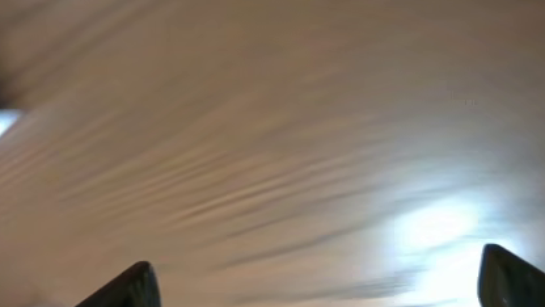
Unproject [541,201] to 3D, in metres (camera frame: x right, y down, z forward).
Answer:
(0.104, 0.019, 0.156)

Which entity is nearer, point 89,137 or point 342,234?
point 342,234

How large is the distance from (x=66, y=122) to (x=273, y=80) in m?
0.162

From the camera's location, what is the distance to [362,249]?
0.207 metres

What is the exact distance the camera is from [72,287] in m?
0.365

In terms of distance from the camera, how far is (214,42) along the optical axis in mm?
205

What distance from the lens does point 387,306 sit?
0.212 metres

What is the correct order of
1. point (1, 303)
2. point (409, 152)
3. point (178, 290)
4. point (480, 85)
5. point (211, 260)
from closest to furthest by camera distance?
1. point (480, 85)
2. point (409, 152)
3. point (211, 260)
4. point (178, 290)
5. point (1, 303)

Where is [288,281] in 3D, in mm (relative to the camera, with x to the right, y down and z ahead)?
(10, 71, 240)

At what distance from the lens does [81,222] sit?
32.0cm

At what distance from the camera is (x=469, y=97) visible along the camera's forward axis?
0.156 metres

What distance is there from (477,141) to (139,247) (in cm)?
22.8

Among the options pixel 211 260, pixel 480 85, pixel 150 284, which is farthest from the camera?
pixel 211 260

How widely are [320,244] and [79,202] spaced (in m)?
0.186

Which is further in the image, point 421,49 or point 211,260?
point 211,260

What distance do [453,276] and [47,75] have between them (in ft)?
0.861

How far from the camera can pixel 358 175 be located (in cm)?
19.3

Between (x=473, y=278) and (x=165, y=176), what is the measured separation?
17.4 cm

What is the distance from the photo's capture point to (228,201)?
24.0 cm

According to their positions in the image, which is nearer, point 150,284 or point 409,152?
point 150,284

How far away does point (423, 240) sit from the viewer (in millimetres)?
188

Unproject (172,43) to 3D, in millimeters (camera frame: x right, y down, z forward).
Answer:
(-50, -56, 218)

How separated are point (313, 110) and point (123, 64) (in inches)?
4.56
